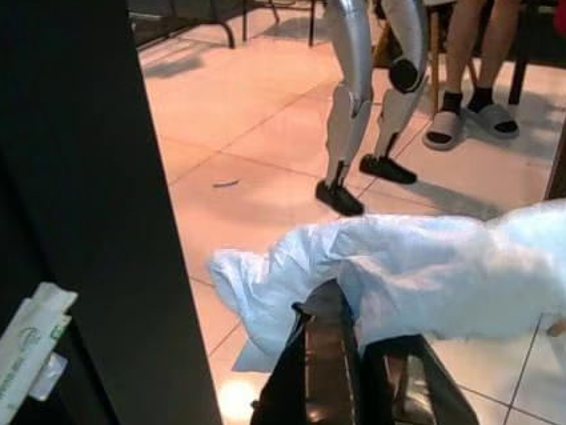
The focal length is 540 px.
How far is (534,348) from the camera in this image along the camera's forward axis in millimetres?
978

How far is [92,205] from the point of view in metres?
0.455

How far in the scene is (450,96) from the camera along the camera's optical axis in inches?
64.75

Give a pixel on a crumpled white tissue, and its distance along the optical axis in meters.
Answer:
(429, 271), 0.082 meters

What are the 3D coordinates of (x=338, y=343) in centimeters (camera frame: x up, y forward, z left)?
(-1.8, 7.3, -0.8)

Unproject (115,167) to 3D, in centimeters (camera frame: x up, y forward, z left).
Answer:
(3.9, 46.7, 14.3)

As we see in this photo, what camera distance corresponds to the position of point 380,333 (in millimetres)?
76

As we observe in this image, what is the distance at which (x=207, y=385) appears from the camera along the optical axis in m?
0.703

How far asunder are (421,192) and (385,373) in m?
1.400

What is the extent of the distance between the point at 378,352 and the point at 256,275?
0.160 ft

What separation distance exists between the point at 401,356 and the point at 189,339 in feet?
1.943

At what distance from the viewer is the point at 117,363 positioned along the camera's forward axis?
53.1 centimetres

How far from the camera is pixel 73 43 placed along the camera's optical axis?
1.324 ft

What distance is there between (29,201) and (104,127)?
8.7 centimetres

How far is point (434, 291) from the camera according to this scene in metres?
0.079

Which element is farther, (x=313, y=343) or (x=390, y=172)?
(x=390, y=172)

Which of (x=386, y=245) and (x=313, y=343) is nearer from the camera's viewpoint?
(x=313, y=343)

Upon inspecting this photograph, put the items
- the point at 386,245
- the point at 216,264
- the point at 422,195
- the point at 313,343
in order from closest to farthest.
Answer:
1. the point at 313,343
2. the point at 386,245
3. the point at 216,264
4. the point at 422,195
